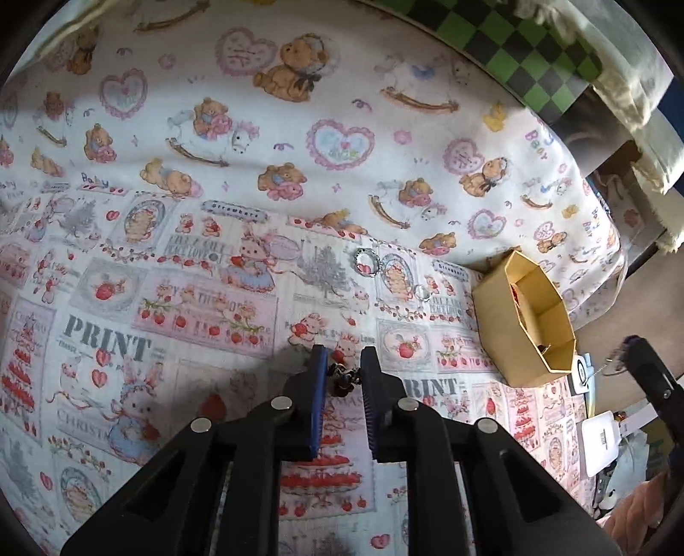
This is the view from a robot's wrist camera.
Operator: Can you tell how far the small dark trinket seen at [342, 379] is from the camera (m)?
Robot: 0.127 m or so.
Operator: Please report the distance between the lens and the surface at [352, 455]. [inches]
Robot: It's roughly 4.3 in from the lens.
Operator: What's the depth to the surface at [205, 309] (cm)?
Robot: Estimated at 11.7 cm.
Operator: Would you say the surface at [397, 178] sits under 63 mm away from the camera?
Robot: No
